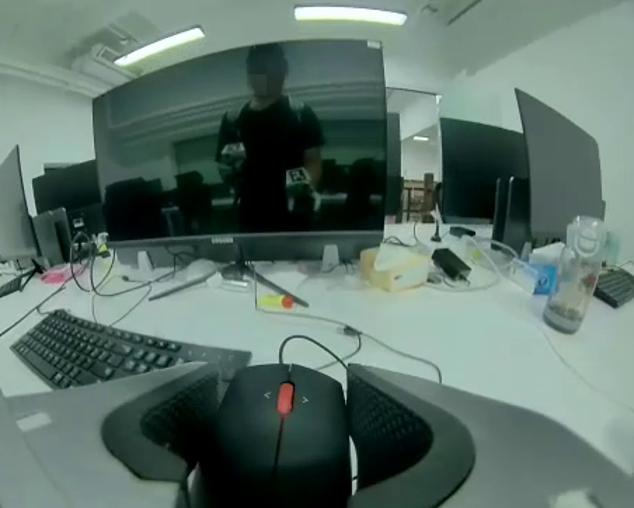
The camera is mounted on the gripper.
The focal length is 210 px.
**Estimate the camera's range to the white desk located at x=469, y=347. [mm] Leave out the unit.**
254

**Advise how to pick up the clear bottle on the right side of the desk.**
Grip its body gently and keep it upright.

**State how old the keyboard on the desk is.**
The photo can't show the keyboard's age, so I can't tell.

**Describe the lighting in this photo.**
The room is brightly lit by ceiling lights, with a slight greenish tint to the image.

